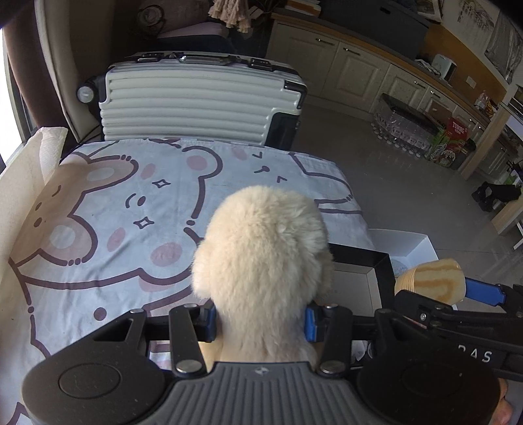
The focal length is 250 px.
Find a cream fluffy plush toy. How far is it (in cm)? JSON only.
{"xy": [261, 261], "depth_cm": 11.4}
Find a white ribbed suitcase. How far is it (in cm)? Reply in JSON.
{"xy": [196, 104], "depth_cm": 47.1}
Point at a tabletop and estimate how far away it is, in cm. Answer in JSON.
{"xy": [98, 229], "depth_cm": 35.8}
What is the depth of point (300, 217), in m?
0.130
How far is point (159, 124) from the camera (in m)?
0.499
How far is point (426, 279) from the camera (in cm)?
15.9
